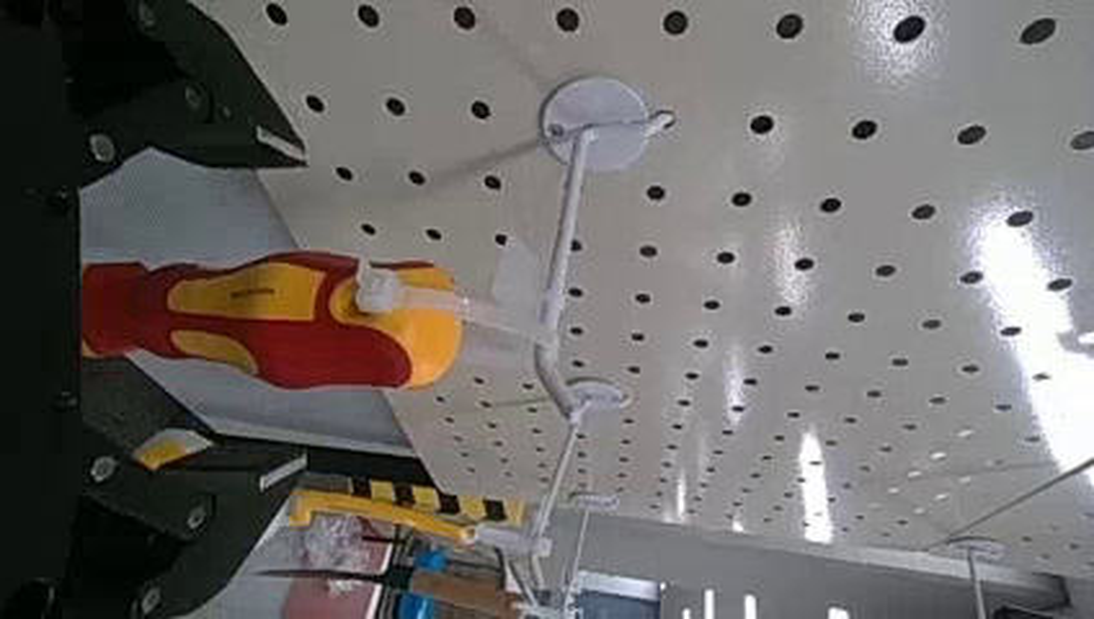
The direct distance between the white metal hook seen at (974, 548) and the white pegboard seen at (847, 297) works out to 32.1 cm.
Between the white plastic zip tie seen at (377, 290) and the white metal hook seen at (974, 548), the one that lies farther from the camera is the white metal hook.
